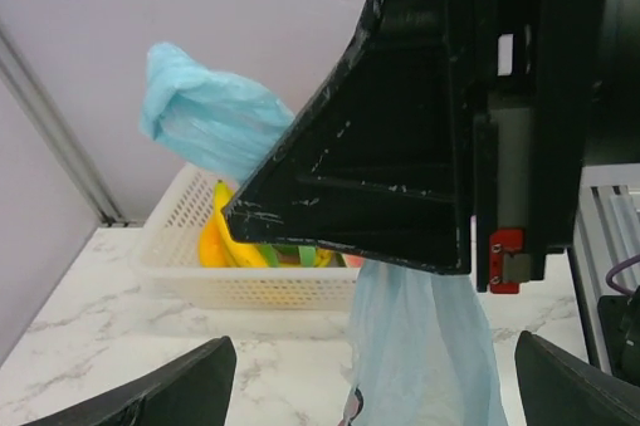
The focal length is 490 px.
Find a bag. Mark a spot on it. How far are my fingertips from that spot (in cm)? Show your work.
Where the fingertips would meet: at (372, 348), depth ≈ 14.9 cm
Bag: at (218, 118), depth ≈ 14.0 cm
Ahead = object depth - fingertip depth = 14.0 - 14.9 = -0.9 cm
Right of the fingertips ≈ -4.4 cm
Down from the fingertips ≈ -6.7 cm
Distance = √(ahead² + right² + down²) = √((-0.9)² + (-4.4)² + (-6.7)²) = 8.1 cm
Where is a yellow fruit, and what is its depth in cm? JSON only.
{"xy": [247, 256], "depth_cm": 57.5}
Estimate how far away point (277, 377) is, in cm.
55.3
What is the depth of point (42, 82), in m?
0.660
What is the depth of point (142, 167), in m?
0.758
